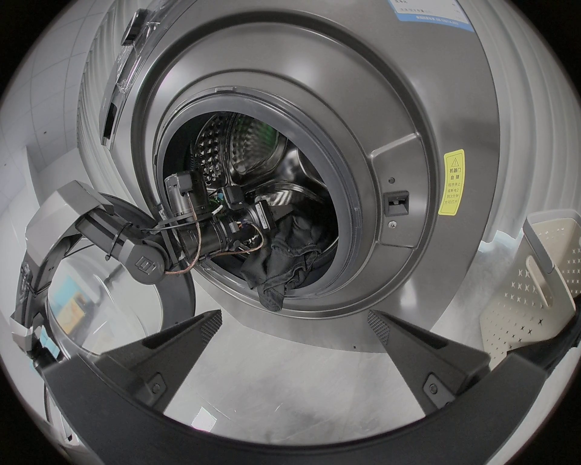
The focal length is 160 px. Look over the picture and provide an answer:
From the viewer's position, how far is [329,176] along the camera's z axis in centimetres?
12.6

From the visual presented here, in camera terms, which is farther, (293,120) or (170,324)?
(170,324)

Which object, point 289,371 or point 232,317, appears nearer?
point 289,371

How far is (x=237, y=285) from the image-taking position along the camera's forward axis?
329 millimetres

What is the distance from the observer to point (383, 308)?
0.20m

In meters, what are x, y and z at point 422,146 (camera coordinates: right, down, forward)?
(0.094, -0.062, 0.083)

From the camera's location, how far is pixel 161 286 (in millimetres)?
267

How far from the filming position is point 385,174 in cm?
10.9

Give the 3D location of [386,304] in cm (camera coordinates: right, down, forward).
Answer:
(13.8, 10.4, 19.4)

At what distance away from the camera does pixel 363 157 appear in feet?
0.36

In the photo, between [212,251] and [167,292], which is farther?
[167,292]

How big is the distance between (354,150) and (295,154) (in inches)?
12.40

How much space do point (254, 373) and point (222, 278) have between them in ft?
1.24

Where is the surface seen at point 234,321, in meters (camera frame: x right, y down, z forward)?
(-0.251, 0.398, 0.614)

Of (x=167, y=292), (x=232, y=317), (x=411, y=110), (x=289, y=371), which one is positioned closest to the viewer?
(x=411, y=110)

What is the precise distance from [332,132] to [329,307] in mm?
251

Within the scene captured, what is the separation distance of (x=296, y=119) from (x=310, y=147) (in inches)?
1.00

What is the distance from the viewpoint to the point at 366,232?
0.479 ft

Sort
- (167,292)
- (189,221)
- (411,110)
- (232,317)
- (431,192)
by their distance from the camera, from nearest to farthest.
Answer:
(411,110) → (431,192) → (189,221) → (167,292) → (232,317)

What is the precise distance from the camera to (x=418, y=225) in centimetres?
11.8

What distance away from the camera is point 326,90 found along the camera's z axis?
87 mm

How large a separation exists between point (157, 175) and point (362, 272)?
33.5cm

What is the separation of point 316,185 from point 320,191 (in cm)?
2.3
